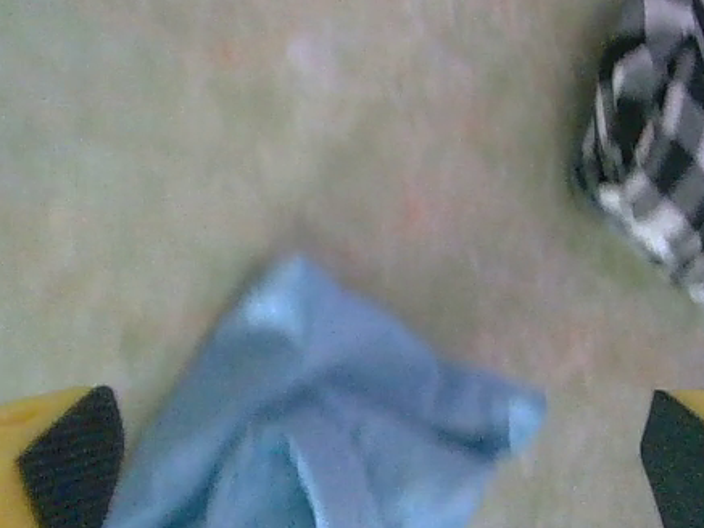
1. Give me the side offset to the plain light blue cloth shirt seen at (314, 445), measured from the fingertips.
Left: 2.8 centimetres
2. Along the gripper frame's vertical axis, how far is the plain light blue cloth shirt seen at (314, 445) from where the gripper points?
Down: 15.3 centimetres
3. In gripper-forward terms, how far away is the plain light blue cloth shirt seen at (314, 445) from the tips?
About 10.9 centimetres
